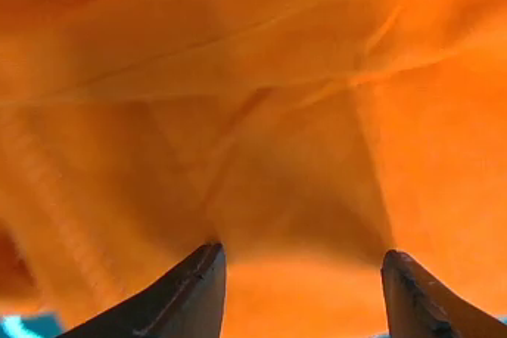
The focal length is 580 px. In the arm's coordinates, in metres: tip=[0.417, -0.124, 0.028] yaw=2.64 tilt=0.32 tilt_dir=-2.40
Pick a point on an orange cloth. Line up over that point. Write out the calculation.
Orange cloth: at (484, 52)
Where the gripper would land: (304, 259)
Error right in the image ≈ 0.040 m
Error up in the image ≈ 0.054 m
Image right, in the arm's axes = (cos(yaw), sin(yaw)) = (cos(2.64), sin(2.64)) = (-0.877, 0.481)
Image up, in the arm's axes = (-sin(yaw), cos(yaw)) = (-0.481, -0.877)
Move = error right × image right + error up × image up = 0.040 × (-0.877, 0.481) + 0.054 × (-0.481, -0.877) = (-0.061, -0.028) m
New position = tip + move = (0.417, -0.124) + (-0.061, -0.028) = (0.356, -0.152) m
Length of the move = √((-0.061)² + (-0.028)²) = 0.067 m
Lined up already (within 0.02 m)? 0.067 ≥ 0.02, so no
